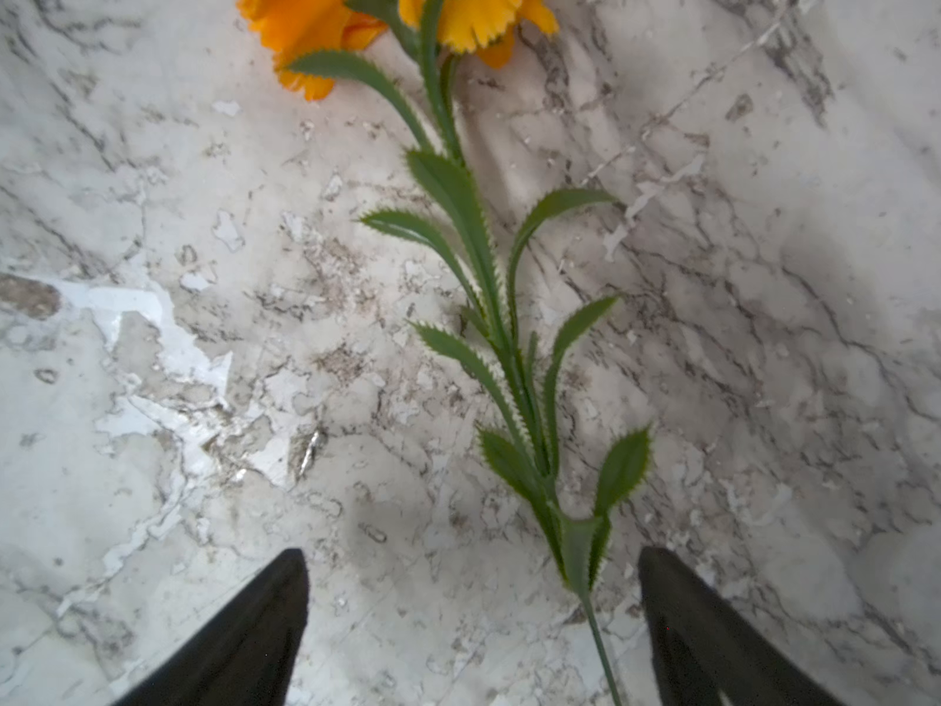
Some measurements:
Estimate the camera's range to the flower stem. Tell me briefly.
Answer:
Roughly 12.7 centimetres.
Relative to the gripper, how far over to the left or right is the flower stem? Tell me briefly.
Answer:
Close to 3.9 centimetres to the right.
